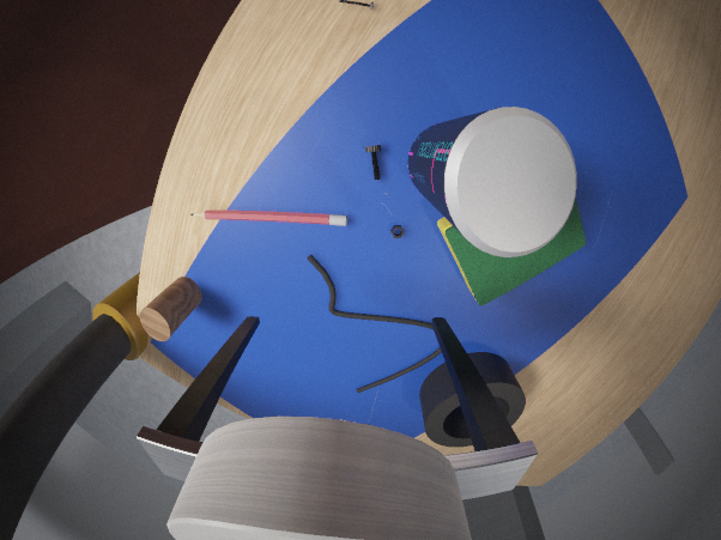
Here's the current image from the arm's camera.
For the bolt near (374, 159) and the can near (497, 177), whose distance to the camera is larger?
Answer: The bolt.
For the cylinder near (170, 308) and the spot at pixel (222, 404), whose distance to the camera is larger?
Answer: The spot at pixel (222, 404).
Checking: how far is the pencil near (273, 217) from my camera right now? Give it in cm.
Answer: 22.9 centimetres.
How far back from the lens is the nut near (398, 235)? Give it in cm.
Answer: 23.7 centimetres.
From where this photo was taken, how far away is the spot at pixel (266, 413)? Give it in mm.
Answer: 344 millimetres.
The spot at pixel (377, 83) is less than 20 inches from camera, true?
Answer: Yes.
